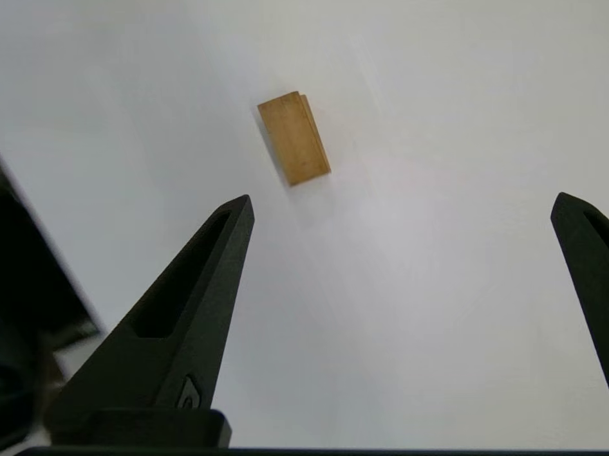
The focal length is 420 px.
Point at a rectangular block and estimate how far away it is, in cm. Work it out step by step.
Position in the image: (286, 112)
Edges: (280, 97), (310, 178)
Size in pixels = √((310 − 280)² + (178 − 97)²) = 86 px
True size ≈ 6.3 cm
Distance = focal length × true size / size in pixels = 420 × 6.3 / 86 = 30.8 cm
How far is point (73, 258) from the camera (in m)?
0.329
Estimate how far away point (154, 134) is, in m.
0.331
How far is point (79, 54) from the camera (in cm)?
31.6
